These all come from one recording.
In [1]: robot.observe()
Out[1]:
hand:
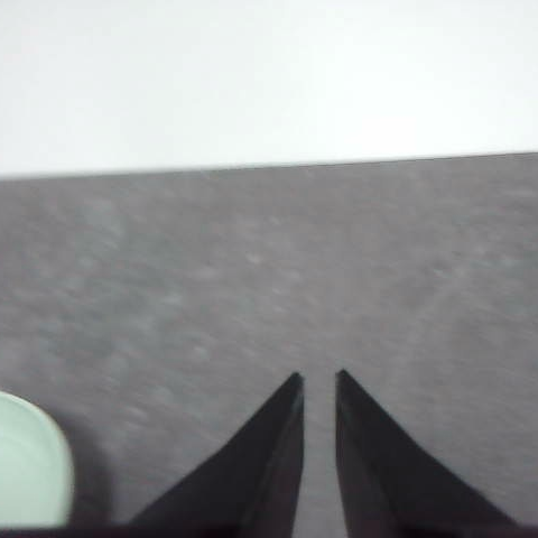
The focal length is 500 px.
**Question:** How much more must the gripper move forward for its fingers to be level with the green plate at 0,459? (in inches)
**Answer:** approx. 4 inches

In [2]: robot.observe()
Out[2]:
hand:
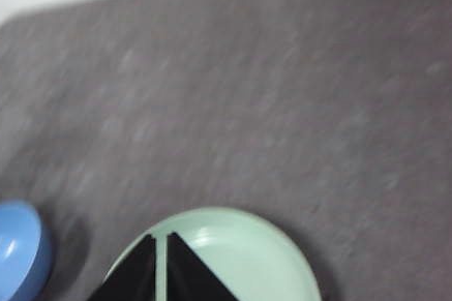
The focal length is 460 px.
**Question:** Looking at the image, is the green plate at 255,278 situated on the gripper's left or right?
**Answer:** right

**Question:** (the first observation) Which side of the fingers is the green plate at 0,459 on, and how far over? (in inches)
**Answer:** left 7 inches

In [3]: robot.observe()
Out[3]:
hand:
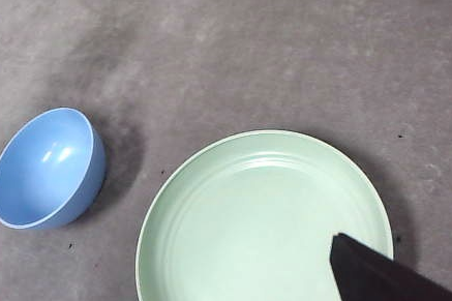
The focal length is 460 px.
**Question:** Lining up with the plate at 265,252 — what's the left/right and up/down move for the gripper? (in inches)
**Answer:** right 3 inches; down 6 inches

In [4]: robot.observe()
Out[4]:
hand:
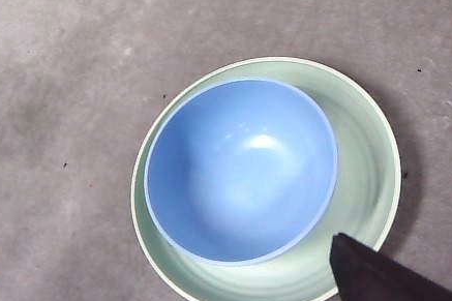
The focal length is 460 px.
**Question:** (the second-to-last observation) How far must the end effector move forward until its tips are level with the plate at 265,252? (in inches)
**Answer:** approx. 8 inches

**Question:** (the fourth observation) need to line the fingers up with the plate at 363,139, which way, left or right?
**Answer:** right

